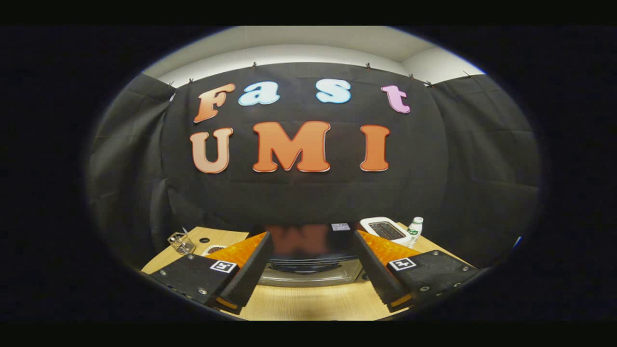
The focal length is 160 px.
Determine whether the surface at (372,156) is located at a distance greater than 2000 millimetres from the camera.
No
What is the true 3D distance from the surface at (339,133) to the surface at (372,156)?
Approximately 226 millimetres
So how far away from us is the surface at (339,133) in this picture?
Approximately 776 millimetres
